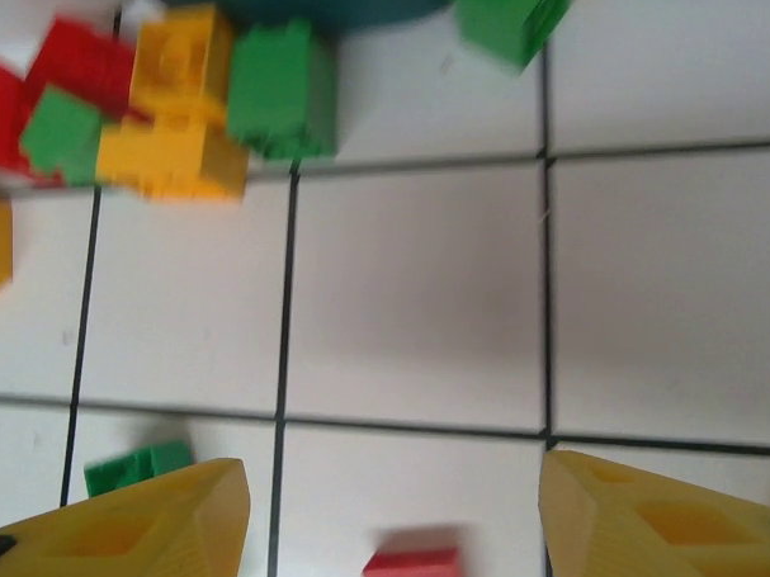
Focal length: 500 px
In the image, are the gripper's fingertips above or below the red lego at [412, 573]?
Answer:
above
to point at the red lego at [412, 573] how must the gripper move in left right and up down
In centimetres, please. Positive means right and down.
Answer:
(+0.8, +8.0)
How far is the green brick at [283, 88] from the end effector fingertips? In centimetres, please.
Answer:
14.4
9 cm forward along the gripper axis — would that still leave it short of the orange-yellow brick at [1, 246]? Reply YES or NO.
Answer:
YES
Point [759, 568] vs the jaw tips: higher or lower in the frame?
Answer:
lower
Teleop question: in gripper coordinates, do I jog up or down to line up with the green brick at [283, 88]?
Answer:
up
